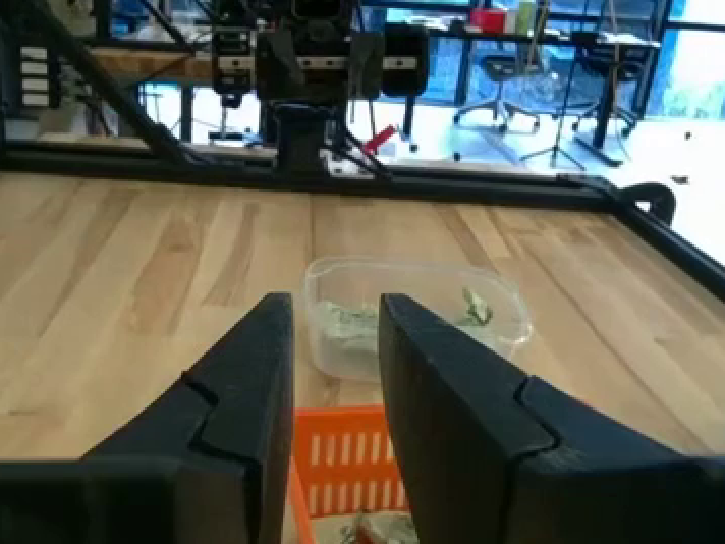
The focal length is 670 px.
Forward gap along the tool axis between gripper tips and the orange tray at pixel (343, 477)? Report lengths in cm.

14.5

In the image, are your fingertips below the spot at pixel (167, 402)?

no

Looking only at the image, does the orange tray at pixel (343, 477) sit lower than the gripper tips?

yes

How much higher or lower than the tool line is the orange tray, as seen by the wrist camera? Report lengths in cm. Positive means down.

16.1

